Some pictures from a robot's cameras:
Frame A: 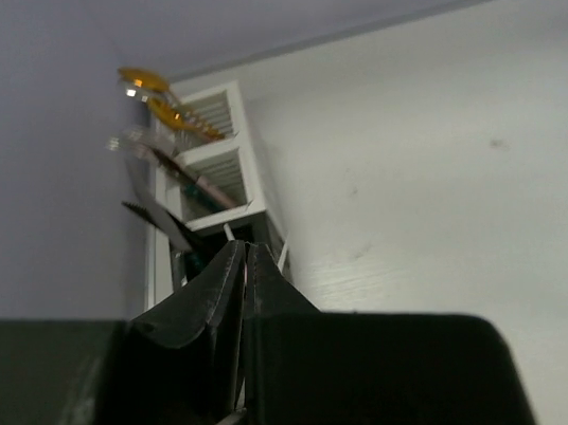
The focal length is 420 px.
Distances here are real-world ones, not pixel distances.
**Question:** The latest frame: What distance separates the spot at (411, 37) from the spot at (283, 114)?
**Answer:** approx. 9.0 inches

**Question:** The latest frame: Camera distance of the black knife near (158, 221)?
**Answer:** approx. 15.2 inches

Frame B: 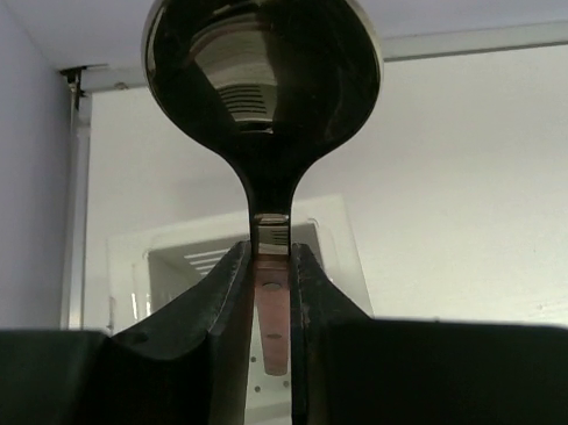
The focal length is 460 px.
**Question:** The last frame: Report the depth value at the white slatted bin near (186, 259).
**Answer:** approx. 8.0 inches

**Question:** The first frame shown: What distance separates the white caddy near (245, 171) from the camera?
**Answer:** approx. 17.2 inches

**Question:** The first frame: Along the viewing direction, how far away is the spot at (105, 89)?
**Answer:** approx. 23.6 inches

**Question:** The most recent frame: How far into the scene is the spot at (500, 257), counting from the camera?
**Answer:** approx. 12.7 inches

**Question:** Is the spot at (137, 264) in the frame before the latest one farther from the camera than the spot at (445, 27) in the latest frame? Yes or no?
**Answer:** yes

